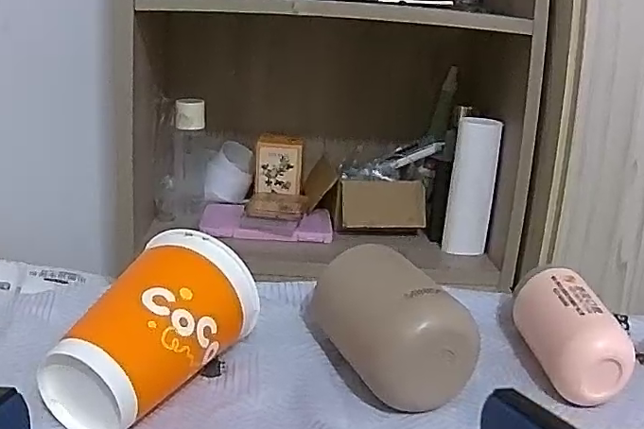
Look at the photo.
If this photo were flipped top-to-bottom, which side of the brown cup @ (396, 337) would the orange cup @ (150, 342) be on: right or left?
a) left
b) right
Answer: a)
The orange cup @ (150, 342) gets reached by a sideways scan starting at the image centre if the scan goes which way, right or left?
a) left
b) right
Answer: a)
If this photo were mirrored by mistake, on which side of the pink cup @ (576, 335) would the brown cup @ (396, 337) appear, left or right?
a) left
b) right
Answer: b)
